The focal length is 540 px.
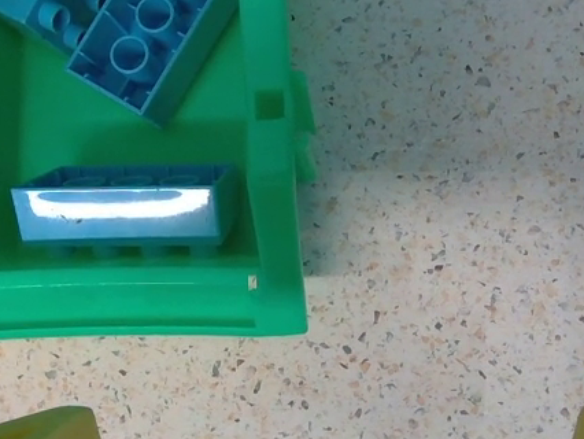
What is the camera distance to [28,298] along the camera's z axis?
0.16 meters

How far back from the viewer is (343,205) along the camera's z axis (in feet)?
0.64

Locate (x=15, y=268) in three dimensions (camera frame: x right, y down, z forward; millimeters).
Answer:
(-82, 15, 164)

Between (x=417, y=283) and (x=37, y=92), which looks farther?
(x=37, y=92)

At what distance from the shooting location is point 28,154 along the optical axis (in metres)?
0.21

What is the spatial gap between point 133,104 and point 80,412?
117 millimetres

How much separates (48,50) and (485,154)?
16.8 cm

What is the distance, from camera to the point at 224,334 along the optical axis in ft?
0.54

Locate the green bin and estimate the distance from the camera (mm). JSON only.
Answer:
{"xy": [277, 173], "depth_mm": 118}

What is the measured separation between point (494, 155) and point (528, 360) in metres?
0.07

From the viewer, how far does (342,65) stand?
20.0 centimetres

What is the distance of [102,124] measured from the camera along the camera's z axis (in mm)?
206

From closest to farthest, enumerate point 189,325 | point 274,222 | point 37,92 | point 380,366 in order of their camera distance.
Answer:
1. point 274,222
2. point 189,325
3. point 380,366
4. point 37,92

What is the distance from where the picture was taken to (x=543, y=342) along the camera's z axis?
18.0 centimetres

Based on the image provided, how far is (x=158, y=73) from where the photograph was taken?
19.0 cm

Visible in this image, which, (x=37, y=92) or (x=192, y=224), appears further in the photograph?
(x=37, y=92)

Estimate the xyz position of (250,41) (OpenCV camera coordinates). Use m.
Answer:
(-0.009, -0.039, 0.121)

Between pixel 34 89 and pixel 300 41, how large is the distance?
102mm
